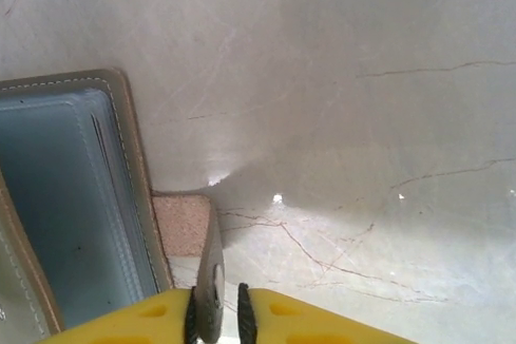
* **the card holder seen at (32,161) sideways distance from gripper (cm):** 5.1 left
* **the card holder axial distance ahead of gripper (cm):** 3.3
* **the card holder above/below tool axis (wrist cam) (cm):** 2.0 up
